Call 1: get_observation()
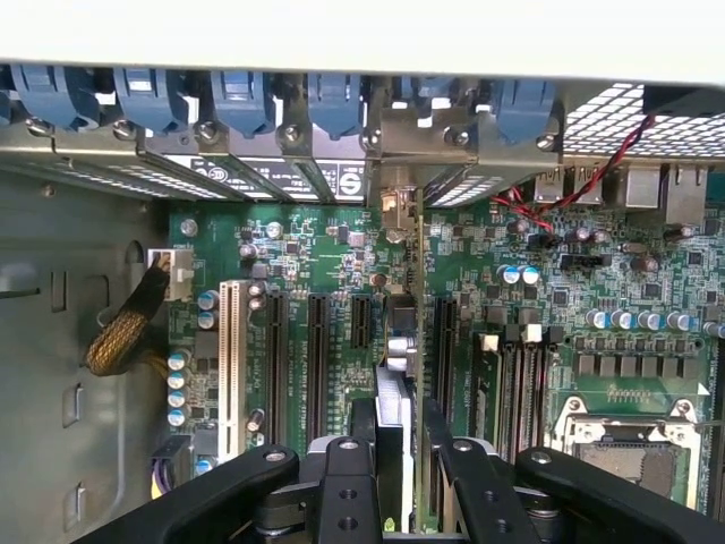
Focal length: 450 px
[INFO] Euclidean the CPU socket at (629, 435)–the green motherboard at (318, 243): 0.182 meters
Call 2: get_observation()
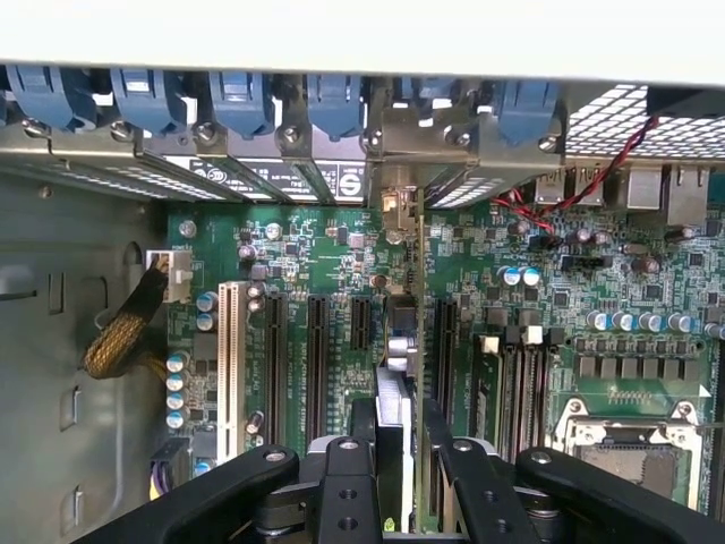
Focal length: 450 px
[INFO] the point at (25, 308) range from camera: 0.136 meters
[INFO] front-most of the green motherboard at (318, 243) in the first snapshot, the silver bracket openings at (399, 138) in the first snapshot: the silver bracket openings
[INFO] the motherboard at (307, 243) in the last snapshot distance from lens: 0.216 meters
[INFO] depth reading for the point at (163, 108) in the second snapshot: 0.093 meters
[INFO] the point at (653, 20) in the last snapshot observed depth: 0.064 meters
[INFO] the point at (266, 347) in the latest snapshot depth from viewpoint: 0.215 meters
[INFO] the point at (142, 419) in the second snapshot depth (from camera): 0.208 meters
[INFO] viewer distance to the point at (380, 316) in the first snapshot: 0.219 meters
